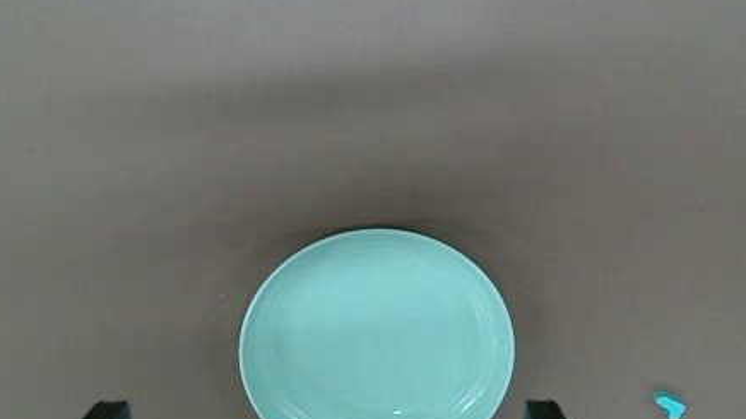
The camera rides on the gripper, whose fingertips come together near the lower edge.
**Question:** How far is it, along the gripper's heading, from the fingertips to the green plate located at (378, 337), in inches? Return JSON.
**Answer:** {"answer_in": 12.7}

**Question:** Relative to where the hand is now, is the green plate located at (378, 337) left or right? Return JSON.
**Answer:** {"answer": "right"}

